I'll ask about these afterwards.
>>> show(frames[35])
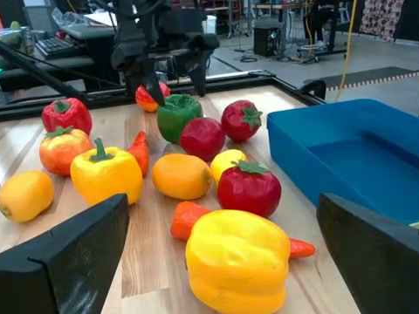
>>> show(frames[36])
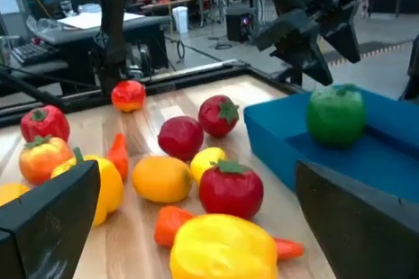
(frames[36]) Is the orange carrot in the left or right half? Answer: right
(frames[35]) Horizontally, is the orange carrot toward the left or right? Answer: right
